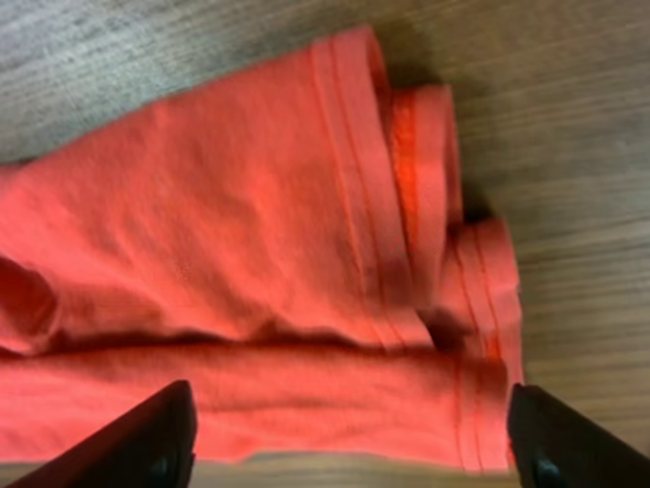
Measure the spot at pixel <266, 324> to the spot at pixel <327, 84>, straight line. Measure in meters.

approx. 0.085 meters

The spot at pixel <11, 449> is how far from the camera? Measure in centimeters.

approx. 25.8 centimeters

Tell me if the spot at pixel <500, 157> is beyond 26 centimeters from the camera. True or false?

false

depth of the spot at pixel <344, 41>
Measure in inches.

approx. 4.2 inches

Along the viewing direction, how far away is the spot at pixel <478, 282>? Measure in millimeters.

approx. 126 millimeters

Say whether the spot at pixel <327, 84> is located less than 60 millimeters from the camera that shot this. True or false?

false

